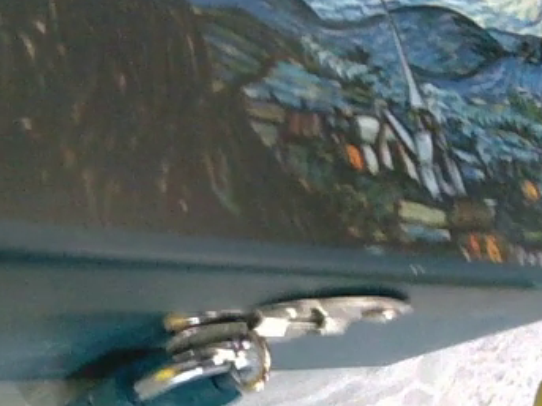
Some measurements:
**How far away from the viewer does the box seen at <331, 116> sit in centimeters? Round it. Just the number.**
8

